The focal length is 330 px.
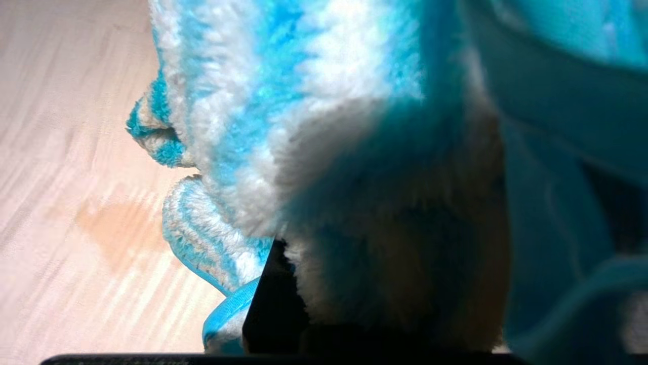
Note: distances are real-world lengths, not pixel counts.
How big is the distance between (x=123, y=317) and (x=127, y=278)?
0.028 m

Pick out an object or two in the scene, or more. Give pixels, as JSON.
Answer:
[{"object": "cloth", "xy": [314, 126]}]

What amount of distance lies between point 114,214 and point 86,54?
0.160m

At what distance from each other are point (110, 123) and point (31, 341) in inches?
6.79

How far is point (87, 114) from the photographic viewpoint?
0.281m

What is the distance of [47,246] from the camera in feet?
0.816

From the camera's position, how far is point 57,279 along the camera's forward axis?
9.51 inches

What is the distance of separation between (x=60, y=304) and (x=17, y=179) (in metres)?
0.112

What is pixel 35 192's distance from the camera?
0.857ft

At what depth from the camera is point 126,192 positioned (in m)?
0.261

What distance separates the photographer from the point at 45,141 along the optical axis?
274 mm

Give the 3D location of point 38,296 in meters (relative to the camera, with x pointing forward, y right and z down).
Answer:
(0.238, -0.211, 0.082)

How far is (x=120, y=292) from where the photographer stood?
0.239 metres

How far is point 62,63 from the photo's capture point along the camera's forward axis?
0.296 m

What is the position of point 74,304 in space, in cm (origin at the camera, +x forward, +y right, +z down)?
(23.6, -18.3, 8.8)
